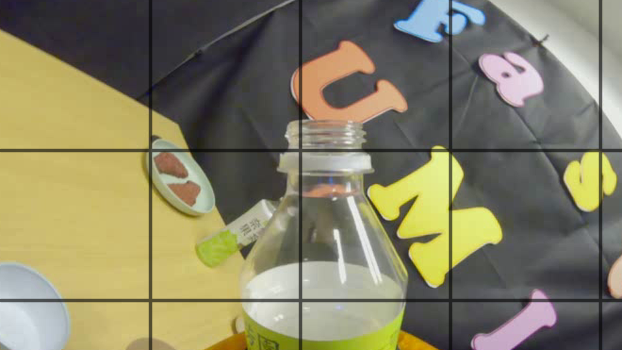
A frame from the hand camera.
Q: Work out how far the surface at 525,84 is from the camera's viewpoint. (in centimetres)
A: approx. 81.2 centimetres
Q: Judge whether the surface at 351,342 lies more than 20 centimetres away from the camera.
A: no
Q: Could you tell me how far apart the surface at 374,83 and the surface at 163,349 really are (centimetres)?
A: approx. 90.0 centimetres
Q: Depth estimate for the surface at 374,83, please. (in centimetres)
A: approx. 87.0 centimetres
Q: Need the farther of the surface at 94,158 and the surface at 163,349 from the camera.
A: the surface at 94,158
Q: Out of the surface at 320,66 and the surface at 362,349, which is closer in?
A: the surface at 362,349
